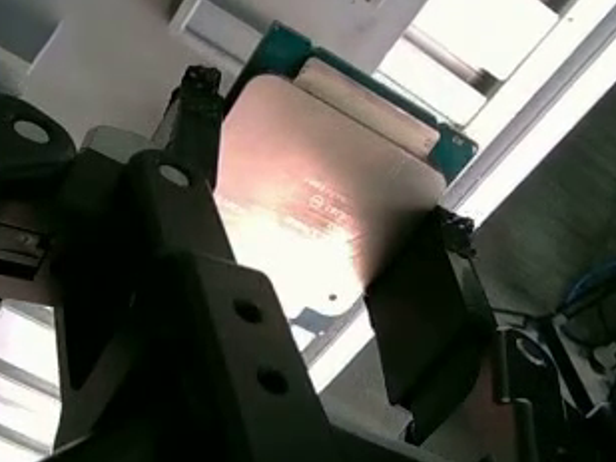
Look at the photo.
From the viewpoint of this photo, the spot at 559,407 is 0.107 metres away.
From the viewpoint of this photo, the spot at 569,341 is 1.384 metres away.
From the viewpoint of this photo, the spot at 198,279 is 0.085 metres away.
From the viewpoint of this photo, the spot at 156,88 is 0.300 metres away.
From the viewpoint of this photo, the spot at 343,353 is 0.381 metres away.
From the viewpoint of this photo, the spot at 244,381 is 0.075 metres away.
